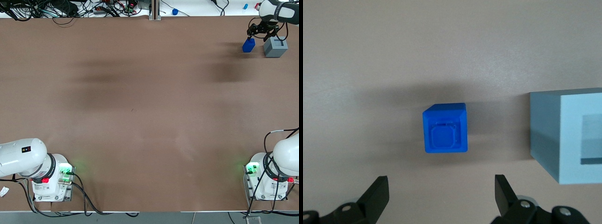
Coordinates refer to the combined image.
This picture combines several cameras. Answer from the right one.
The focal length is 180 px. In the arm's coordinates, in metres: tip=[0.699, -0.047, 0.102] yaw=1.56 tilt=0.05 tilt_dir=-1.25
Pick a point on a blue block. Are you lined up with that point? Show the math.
Blue block: at (445, 128)
Going straight down, the gripper lands at: (451, 139)
Error right in the picture ≈ 0.001 m
Error up in the picture ≈ 0.034 m
Picture right, in the arm's axes = (cos(yaw), sin(yaw)) = (cos(1.56), sin(1.56)) = (0.011, 1.000)
Picture up, in the arm's axes = (-sin(yaw), cos(yaw)) = (-1.000, 0.011)
Move = error right × picture right + error up × picture up = 0.001 × (0.011, 1.000) + 0.034 × (-1.000, 0.011) = (-0.034, 0.001) m
Goal = tip + move = (0.699, -0.047) + (-0.034, 0.001) = (0.665, -0.046) m
Length of the move = √((-0.034)² + 0.001²) = 0.034 m
Lined up (within 0.02 m)? 0.034 ≥ 0.02, so no
